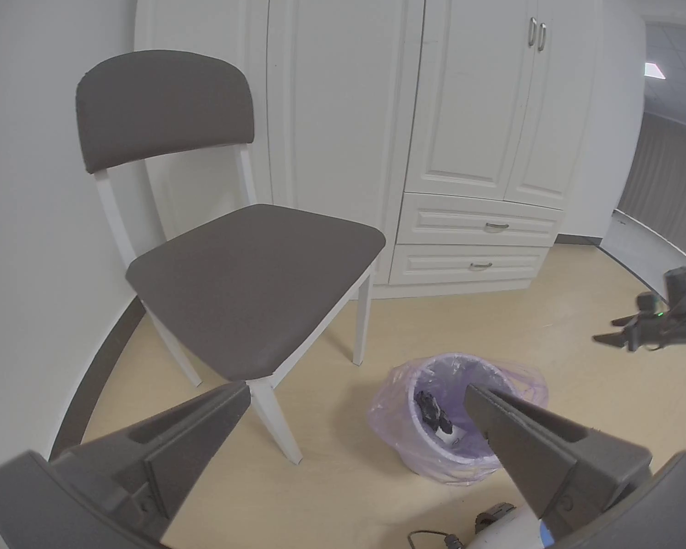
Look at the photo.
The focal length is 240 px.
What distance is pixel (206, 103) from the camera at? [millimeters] 382
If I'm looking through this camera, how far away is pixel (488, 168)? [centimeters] 67.0
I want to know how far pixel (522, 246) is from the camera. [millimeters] 867
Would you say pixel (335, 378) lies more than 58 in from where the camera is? no
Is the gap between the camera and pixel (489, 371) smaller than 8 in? no
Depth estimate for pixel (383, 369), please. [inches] 27.5
